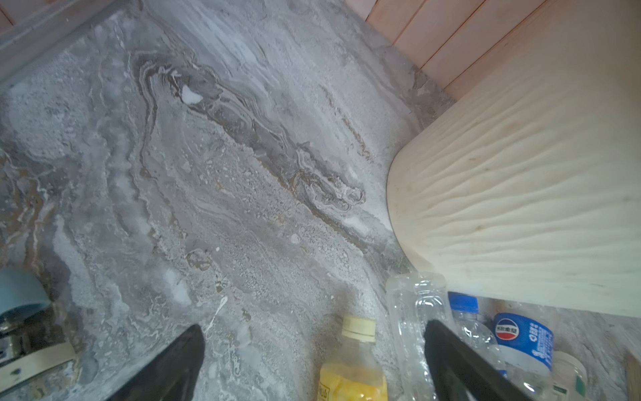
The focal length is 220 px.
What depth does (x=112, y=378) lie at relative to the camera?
163 mm

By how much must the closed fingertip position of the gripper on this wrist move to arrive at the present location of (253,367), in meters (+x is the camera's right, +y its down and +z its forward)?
(-0.053, 0.082, 0.104)

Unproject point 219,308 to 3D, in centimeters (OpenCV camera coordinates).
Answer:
(-8.4, 8.4, 20.0)

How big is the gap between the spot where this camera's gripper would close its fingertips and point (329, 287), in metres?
0.153

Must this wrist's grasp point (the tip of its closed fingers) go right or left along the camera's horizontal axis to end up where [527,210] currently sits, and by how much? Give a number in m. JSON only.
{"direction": "right", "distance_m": 0.155}

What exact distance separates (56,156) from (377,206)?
1.042 ft

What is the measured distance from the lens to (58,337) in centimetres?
15.8

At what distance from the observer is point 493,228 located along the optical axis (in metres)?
0.186

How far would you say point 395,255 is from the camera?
0.287 meters

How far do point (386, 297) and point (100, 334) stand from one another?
0.867ft

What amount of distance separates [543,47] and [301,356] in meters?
0.305

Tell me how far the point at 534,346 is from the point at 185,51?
1.680 feet

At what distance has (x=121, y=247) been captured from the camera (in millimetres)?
184

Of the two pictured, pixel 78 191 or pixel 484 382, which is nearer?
pixel 484 382

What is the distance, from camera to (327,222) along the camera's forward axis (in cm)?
26.2

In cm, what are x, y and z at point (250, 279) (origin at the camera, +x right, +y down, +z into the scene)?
(-6.1, 6.5, 21.5)

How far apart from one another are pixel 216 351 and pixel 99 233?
0.434 ft

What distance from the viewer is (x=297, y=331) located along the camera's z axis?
0.220 metres

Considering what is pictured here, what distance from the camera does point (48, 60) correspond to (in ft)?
0.651

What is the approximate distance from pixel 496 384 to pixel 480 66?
520mm

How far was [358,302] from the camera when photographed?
9.91 inches

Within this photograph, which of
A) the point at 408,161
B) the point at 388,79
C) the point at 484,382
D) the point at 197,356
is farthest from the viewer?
the point at 388,79

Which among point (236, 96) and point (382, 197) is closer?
point (236, 96)

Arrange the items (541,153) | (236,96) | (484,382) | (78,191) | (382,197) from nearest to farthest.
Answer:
1. (484,382)
2. (541,153)
3. (78,191)
4. (236,96)
5. (382,197)

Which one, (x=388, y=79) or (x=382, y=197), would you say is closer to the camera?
(x=382, y=197)

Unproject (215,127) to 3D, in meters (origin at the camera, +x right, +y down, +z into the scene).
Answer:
(-0.105, -0.079, 0.240)

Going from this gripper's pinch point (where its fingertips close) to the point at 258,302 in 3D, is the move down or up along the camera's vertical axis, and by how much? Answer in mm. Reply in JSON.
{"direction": "down", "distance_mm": 34}
